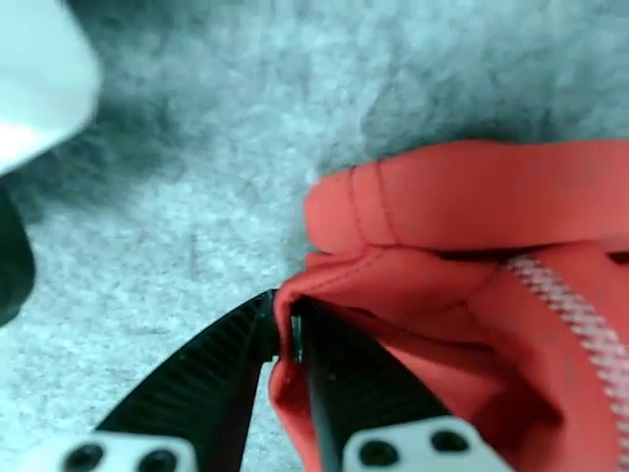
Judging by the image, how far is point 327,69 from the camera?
0.09 m

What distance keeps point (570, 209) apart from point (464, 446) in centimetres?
5.2

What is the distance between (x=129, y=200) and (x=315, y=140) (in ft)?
0.17

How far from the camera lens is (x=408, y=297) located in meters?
0.11

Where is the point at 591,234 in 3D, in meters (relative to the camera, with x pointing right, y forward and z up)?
(0.060, 0.093, -0.001)

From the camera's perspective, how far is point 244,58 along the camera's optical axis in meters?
0.09

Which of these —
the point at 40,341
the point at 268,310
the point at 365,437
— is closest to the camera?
the point at 365,437

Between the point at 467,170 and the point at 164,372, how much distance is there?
76 mm

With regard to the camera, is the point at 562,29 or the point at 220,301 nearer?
the point at 562,29

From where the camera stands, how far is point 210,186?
0.11 meters

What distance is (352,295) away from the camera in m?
0.12

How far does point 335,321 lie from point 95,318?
85 millimetres

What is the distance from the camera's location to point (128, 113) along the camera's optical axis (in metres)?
0.10

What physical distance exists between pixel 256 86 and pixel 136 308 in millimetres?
86

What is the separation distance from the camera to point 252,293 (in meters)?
0.14

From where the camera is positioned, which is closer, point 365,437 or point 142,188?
point 365,437

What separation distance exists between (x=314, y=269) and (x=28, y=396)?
0.469 ft

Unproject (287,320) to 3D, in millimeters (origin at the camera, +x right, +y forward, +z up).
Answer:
(-4, 120, -24)

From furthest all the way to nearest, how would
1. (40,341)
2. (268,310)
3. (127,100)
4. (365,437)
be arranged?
(40,341) → (268,310) → (127,100) → (365,437)

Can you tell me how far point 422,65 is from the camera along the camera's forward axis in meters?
0.09

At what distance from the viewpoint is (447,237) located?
3.96 inches

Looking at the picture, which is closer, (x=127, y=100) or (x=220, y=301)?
(x=127, y=100)

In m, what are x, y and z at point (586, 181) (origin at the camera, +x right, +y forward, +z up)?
(0.057, 0.090, 0.010)
